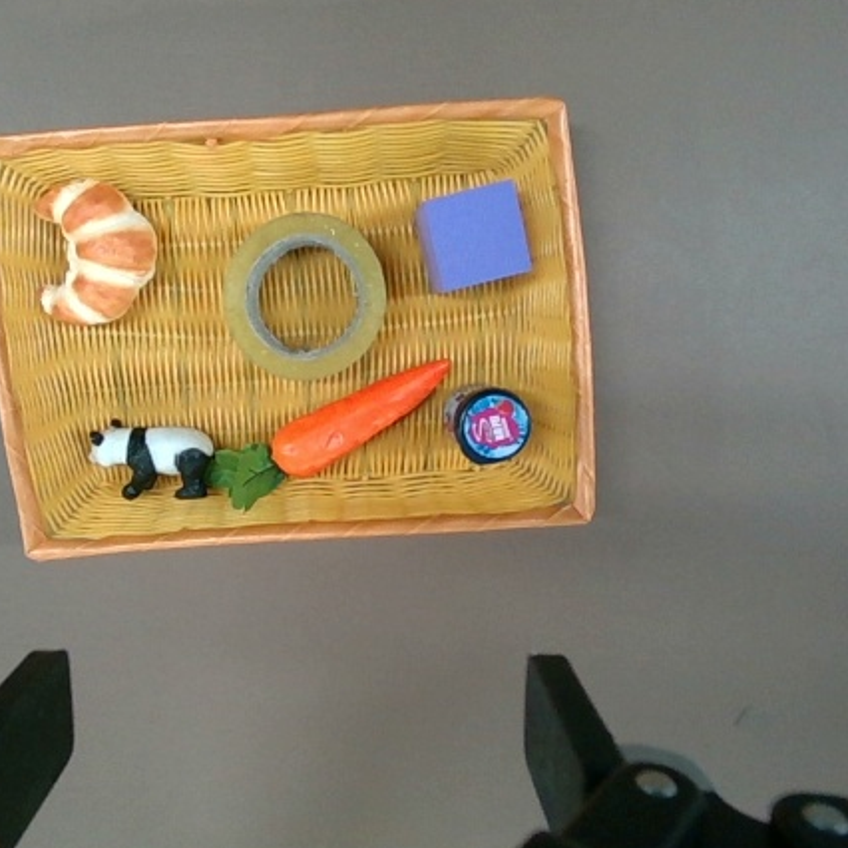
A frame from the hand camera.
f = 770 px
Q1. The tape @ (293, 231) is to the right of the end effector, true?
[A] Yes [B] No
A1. B

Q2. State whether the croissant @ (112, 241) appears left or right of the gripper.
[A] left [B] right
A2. A

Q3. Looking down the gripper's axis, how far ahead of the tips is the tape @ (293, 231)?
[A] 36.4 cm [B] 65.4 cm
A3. A

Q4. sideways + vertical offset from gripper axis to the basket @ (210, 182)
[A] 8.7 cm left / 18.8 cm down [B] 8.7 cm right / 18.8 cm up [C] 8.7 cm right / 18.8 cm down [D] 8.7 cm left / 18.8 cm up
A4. D

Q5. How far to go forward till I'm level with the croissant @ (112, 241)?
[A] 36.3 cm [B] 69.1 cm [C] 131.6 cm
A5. A

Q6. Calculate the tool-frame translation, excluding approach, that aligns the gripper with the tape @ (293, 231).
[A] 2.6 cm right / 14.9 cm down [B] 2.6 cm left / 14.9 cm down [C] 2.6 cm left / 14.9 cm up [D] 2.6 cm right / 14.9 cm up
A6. C

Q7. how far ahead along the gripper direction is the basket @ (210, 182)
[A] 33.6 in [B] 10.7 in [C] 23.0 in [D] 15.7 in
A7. D

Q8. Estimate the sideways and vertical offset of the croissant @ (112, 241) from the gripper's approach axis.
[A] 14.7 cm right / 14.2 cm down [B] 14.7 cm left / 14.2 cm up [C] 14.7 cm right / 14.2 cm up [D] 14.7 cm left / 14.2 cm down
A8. B

